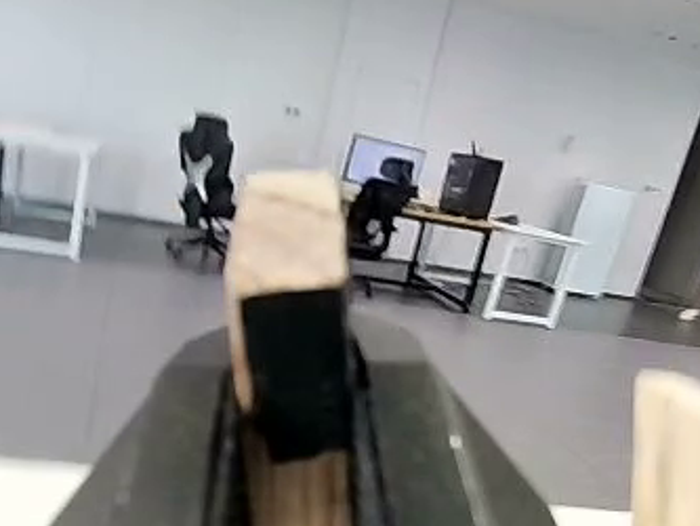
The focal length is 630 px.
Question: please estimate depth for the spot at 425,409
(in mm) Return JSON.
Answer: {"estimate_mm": 71}

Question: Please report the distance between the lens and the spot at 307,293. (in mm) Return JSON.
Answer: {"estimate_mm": 70}

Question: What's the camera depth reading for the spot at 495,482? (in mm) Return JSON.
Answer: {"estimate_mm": 64}

